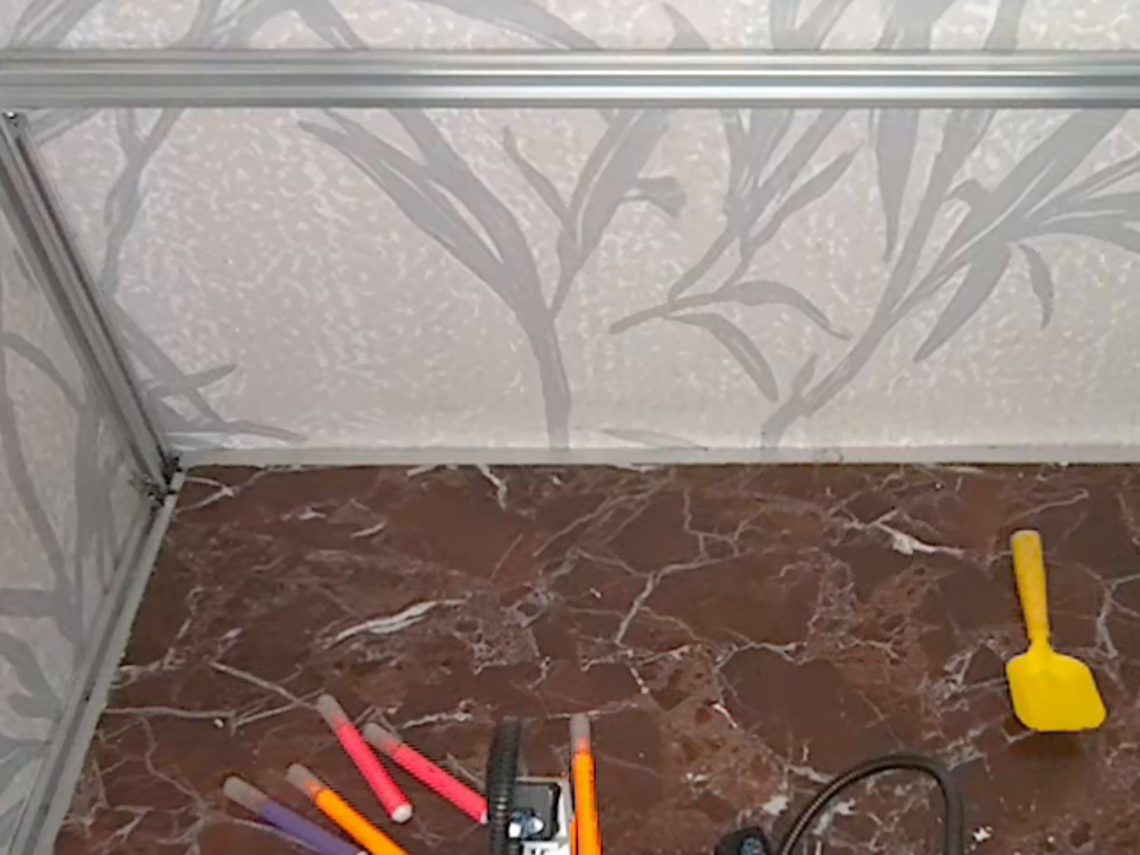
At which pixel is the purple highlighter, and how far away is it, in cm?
(243, 795), 100.1 cm
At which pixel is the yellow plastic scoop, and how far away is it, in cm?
(1052, 690), 106.0 cm
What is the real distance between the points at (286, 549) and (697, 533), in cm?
37.0
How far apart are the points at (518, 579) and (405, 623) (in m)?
0.105
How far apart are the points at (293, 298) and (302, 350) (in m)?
0.055
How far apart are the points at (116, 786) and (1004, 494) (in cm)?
80.0
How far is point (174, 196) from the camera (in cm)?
105.7
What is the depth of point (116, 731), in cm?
105.0
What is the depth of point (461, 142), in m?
1.030
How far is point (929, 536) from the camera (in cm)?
118.2
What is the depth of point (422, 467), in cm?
124.4
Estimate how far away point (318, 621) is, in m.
1.122
